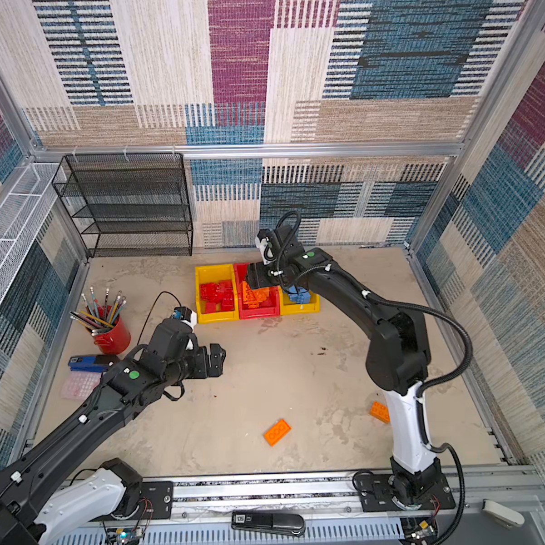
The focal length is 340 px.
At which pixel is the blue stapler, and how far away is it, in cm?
(83, 364), 92.4 cm
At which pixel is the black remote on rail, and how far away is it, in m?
(253, 522), 0.688 m
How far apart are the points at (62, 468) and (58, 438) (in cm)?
3.6
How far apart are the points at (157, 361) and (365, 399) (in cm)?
58.1
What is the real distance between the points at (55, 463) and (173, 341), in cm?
23.4
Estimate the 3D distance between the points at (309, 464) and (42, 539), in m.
0.552
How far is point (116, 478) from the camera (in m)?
0.639
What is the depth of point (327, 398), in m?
0.893
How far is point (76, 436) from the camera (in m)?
0.464
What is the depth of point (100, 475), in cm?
62.6
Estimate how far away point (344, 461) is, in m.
0.800
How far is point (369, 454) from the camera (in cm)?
80.9
